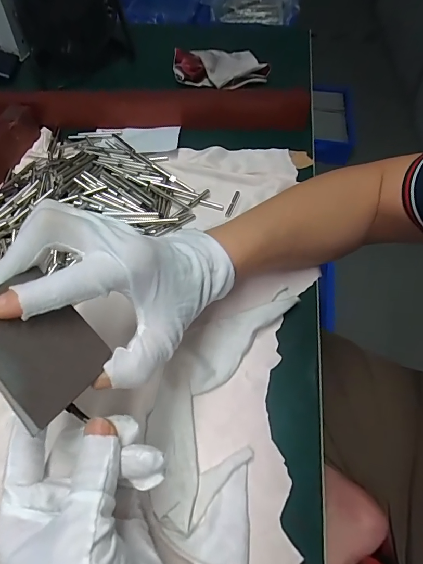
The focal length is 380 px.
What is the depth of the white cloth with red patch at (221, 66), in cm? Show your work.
Edges: (173, 67), (270, 70)
Real size ≈ 13.5 cm
Size in pixels = √((270 - 173)² + (70 - 67)²) = 97 px
Depth = focal length · real size / size in pixels = 380 · 13.5 / 97 = 52.9 cm
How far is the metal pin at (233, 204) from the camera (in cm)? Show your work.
Edges: (239, 190), (226, 218)
Real size ≈ 3.0 cm
Size in pixels = √((239 - 226)² + (218 - 190)²) = 31 px
Depth = focal length · real size / size in pixels = 380 · 3.0 / 31 = 36.8 cm
